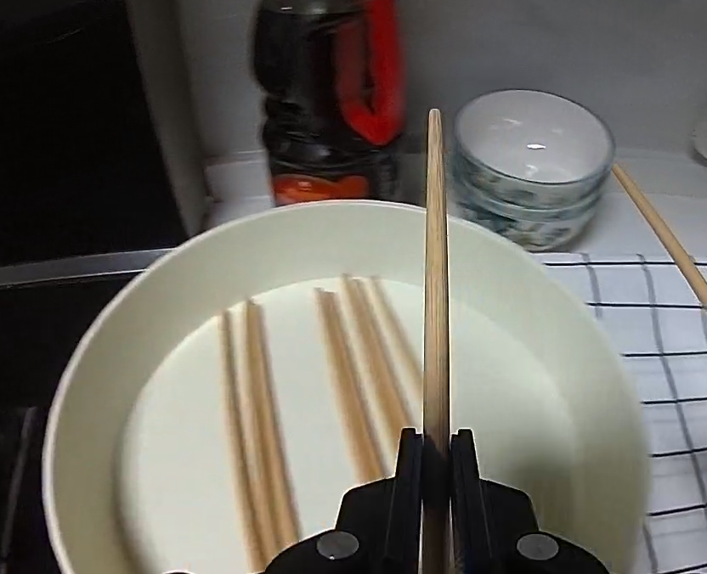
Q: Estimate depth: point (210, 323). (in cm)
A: Somewhere near 33.0cm.
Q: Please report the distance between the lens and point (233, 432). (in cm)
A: Somewhere near 27.8cm.
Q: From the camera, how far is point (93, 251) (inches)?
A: Maybe 16.0in.
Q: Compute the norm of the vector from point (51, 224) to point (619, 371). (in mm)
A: 424mm or so.
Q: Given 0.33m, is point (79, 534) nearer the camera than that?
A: Yes.
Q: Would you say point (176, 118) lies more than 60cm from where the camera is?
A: No.
